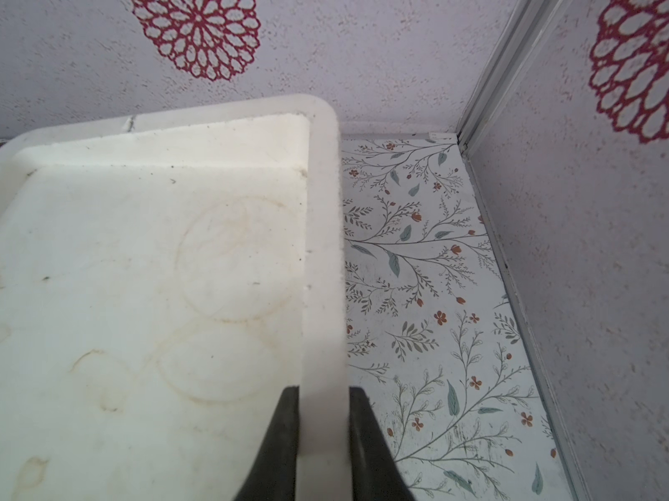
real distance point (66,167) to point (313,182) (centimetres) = 16.5
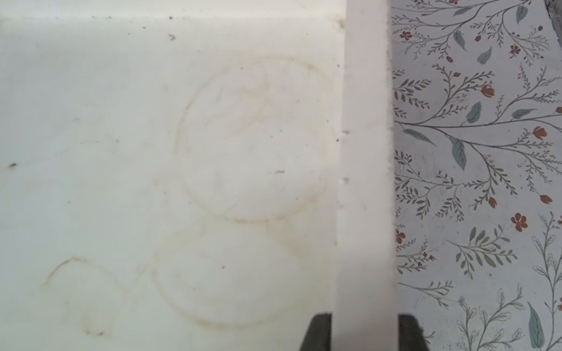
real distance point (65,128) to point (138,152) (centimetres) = 3.5
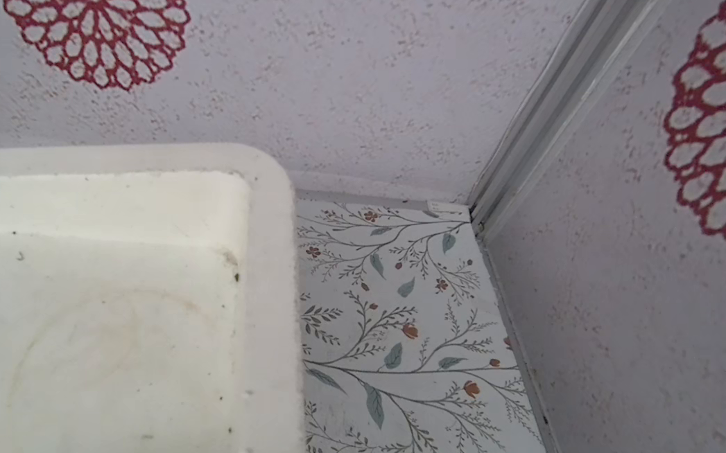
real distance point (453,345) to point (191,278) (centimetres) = 38.0
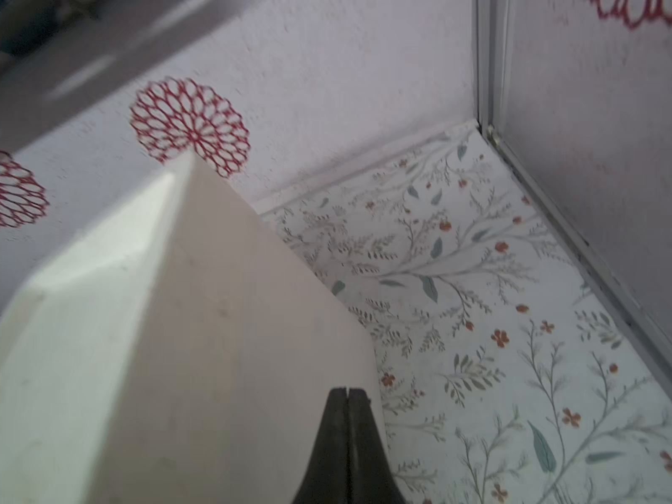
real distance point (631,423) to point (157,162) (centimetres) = 67.9
